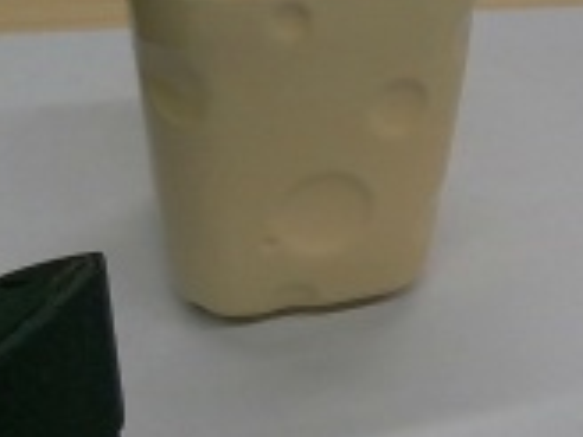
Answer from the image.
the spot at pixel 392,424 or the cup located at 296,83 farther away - the spot at pixel 392,424
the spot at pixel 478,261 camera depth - 26.6 cm
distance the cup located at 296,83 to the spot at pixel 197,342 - 9.4 cm
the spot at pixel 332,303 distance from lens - 25.1 cm
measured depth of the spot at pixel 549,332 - 24.1 cm
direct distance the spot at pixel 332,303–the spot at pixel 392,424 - 4.9 cm
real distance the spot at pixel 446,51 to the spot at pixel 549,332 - 10.6 cm
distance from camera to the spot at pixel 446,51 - 18.6 cm
